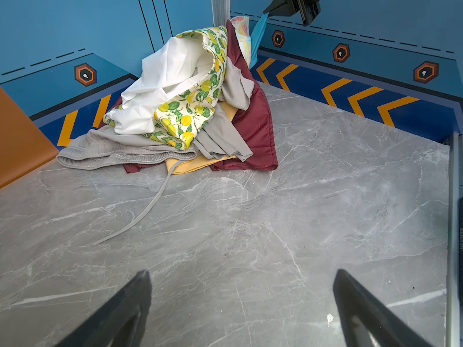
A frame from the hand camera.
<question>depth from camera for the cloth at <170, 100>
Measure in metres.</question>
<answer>0.385 m</answer>
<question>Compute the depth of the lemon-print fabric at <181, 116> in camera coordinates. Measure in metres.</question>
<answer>0.382 m</answer>
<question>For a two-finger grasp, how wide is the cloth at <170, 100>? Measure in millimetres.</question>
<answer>259 mm</answer>
